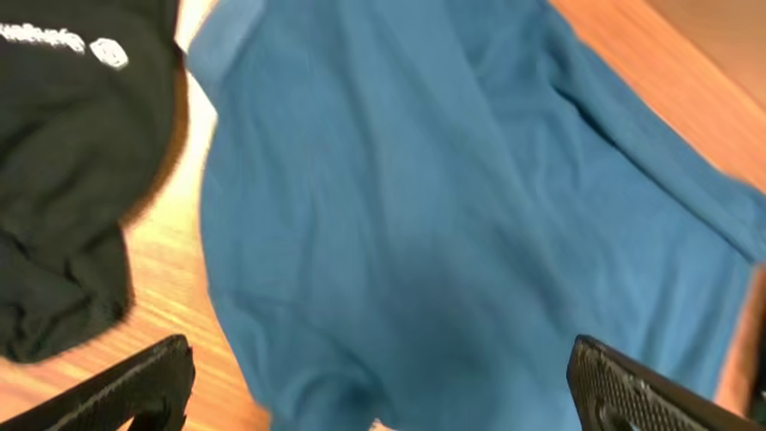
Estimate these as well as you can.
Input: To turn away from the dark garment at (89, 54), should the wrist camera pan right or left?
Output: right
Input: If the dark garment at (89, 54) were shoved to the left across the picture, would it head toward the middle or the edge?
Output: the edge
